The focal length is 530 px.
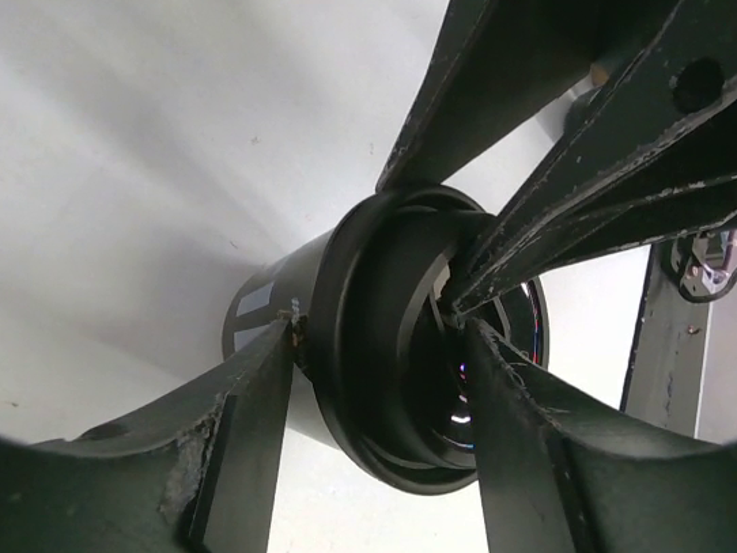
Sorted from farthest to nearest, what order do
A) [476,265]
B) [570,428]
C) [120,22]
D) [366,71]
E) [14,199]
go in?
[366,71] → [120,22] → [14,199] → [476,265] → [570,428]

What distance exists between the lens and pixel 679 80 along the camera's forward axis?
94 mm

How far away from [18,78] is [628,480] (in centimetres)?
22.3

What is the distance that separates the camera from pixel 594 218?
139 mm

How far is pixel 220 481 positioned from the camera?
0.264 ft

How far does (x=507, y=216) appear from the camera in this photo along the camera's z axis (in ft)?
0.434

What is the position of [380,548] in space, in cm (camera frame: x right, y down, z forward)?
(0.6, 12.8, 25.0)

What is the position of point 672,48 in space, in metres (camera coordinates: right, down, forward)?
(0.056, -0.042, 0.094)

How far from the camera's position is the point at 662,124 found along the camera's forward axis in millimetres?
96

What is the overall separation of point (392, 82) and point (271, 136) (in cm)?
8.7

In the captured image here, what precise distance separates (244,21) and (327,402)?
0.624 feet

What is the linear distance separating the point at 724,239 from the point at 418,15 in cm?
42.4

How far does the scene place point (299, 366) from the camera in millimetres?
145

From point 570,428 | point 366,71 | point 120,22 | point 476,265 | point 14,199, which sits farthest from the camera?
point 366,71

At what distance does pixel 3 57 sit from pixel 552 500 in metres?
0.219

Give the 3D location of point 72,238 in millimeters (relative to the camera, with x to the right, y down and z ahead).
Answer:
(-107, -14, 194)

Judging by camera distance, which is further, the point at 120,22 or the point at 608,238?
the point at 120,22

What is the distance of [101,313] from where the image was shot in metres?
0.197

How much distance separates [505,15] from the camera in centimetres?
13.2

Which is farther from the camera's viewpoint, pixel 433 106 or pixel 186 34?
pixel 186 34

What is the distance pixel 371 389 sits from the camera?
0.135 meters

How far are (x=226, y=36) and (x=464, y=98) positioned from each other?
140mm

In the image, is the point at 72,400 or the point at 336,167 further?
the point at 336,167
